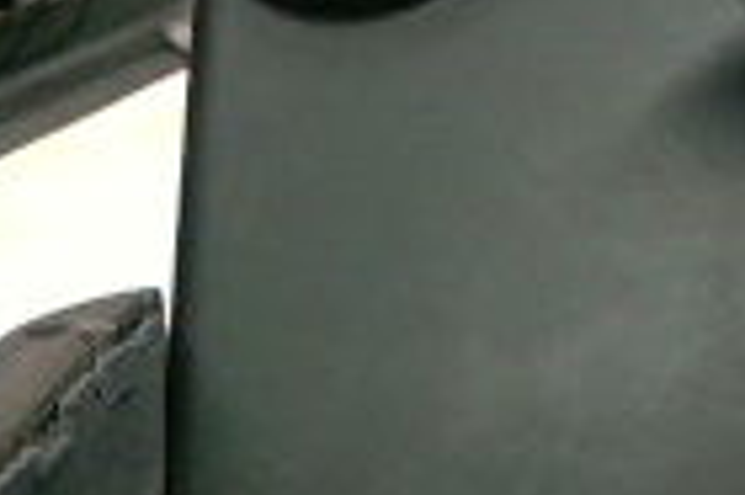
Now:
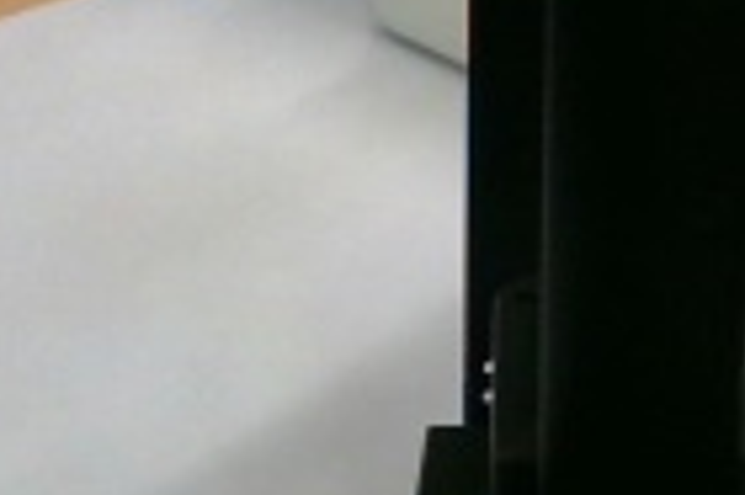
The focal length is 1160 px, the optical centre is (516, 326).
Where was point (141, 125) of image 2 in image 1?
hidden
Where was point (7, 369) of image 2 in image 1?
hidden
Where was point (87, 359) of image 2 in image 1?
hidden
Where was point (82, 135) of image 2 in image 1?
hidden
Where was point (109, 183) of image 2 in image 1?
hidden
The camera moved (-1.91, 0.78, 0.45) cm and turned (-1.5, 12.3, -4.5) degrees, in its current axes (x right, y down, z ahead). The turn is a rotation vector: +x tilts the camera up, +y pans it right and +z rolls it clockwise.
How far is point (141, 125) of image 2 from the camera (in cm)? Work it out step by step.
Same point in image 1: hidden, so can't triangulate
Depth by eye ≈ 37.9 cm
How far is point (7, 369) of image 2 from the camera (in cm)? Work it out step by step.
Same point in image 1: hidden, so can't triangulate
Depth by eye ≈ 29.3 cm
